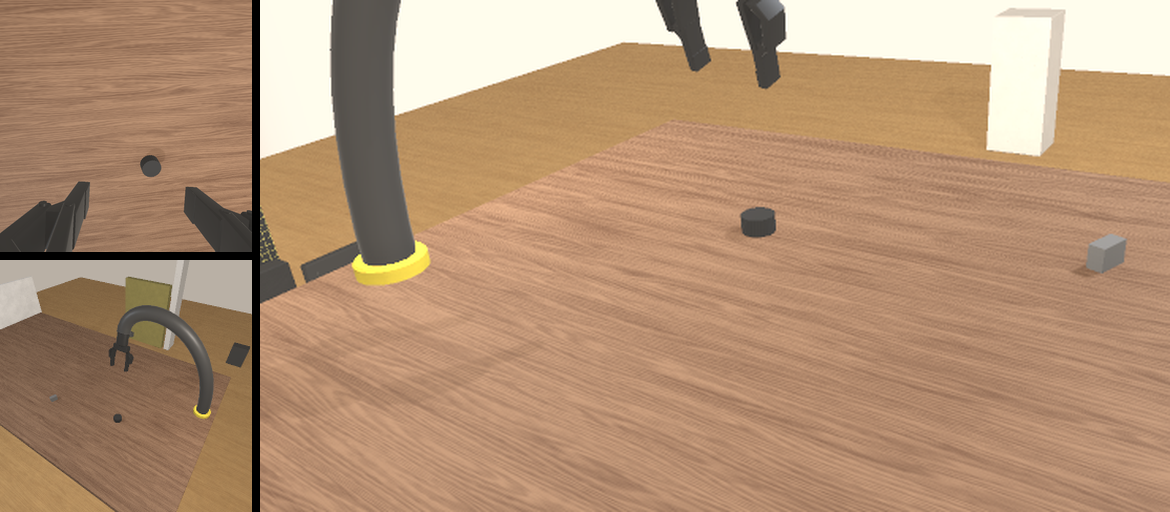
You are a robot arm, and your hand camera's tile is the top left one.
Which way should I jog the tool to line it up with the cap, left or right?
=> right
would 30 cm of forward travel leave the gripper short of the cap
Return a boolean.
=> false
